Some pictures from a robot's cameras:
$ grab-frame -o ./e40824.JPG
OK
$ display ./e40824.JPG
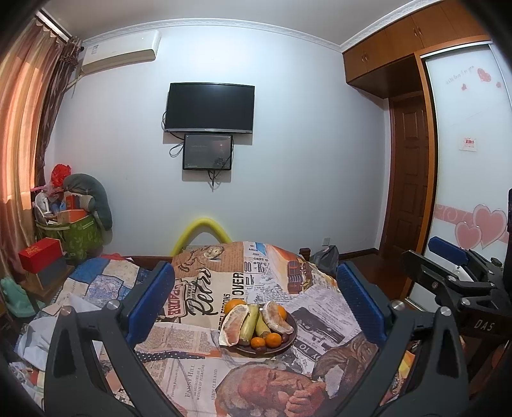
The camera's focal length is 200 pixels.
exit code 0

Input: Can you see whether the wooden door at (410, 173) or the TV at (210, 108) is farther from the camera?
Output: the wooden door
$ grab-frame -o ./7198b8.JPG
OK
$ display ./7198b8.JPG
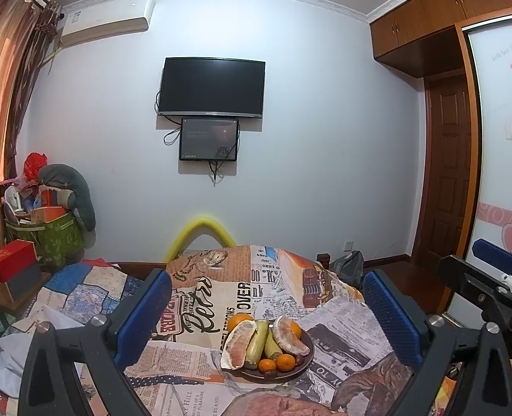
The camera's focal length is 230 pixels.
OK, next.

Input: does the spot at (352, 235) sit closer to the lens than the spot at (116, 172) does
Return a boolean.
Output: false
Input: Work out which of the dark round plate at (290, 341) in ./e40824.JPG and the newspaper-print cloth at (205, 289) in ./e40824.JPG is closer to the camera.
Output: the dark round plate
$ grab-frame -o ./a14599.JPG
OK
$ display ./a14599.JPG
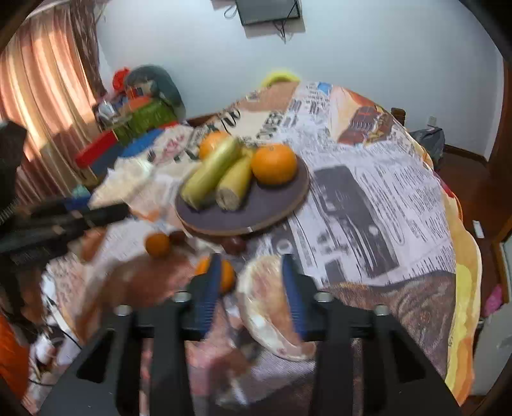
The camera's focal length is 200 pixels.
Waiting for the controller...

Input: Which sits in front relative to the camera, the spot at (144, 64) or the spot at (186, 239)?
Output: the spot at (186, 239)
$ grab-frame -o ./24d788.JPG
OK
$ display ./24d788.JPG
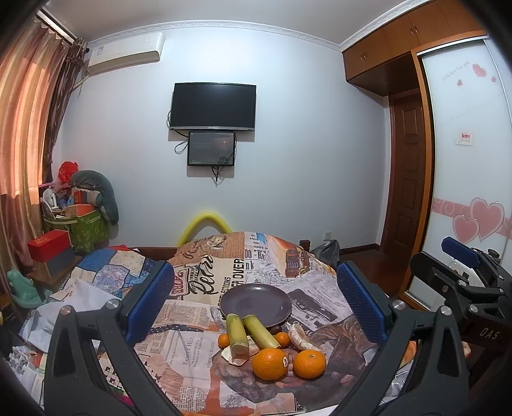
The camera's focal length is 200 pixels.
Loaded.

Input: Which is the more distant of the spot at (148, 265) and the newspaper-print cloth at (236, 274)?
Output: the spot at (148, 265)
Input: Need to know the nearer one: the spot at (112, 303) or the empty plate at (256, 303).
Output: the spot at (112, 303)
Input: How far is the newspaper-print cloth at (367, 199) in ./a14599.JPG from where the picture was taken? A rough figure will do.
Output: 0.2 m
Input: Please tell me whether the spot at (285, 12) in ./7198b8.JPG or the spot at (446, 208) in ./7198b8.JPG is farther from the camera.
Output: the spot at (446, 208) in ./7198b8.JPG
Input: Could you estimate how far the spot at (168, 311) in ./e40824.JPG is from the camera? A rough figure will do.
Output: 0.5 m
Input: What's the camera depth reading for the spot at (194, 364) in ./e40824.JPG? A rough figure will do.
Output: 0.3 m
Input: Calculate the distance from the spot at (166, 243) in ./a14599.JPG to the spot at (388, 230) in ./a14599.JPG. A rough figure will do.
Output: 0.3 m
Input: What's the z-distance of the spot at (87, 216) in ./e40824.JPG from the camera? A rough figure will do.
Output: 1.2 m
